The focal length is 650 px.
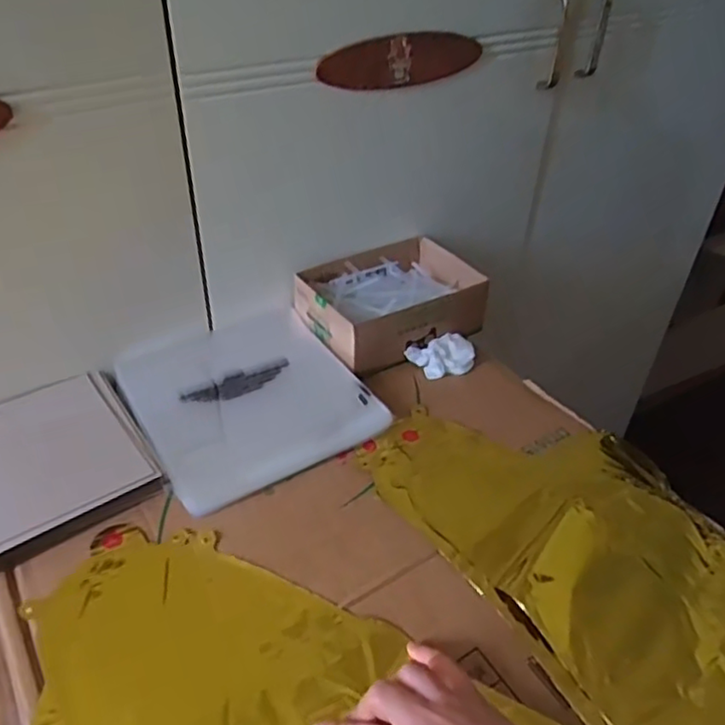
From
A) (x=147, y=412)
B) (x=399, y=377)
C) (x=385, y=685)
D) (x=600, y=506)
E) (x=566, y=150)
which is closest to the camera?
(x=385, y=685)

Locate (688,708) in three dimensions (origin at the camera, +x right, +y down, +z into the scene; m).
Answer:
(0.217, 0.230, 0.433)

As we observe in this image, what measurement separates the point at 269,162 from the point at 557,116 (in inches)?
14.74

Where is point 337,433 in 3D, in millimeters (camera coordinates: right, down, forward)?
(-23, 67, 609)

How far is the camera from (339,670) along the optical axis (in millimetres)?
440

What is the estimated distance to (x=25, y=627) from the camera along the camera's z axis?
45.8 centimetres

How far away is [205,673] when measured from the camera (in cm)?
43.5

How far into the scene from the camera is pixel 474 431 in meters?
0.634

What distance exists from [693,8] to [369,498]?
0.939 m

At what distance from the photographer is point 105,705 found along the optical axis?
0.413 metres

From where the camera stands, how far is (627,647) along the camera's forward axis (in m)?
0.460

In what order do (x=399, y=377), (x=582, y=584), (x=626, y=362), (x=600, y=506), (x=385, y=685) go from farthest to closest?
1. (x=626, y=362)
2. (x=399, y=377)
3. (x=600, y=506)
4. (x=582, y=584)
5. (x=385, y=685)

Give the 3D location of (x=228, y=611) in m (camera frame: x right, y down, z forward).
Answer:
(-0.097, 0.180, 0.471)

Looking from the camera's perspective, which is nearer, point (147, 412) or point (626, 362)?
point (147, 412)

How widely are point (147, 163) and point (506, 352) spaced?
0.912 metres

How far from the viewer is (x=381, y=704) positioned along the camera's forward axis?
388mm

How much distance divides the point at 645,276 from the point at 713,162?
21.4 centimetres

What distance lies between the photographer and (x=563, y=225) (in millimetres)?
1231

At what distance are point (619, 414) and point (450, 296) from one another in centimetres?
80.8

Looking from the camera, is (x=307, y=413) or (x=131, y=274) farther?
(x=131, y=274)

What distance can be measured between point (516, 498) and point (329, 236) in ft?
1.250

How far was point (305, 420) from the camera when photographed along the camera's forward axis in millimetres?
623
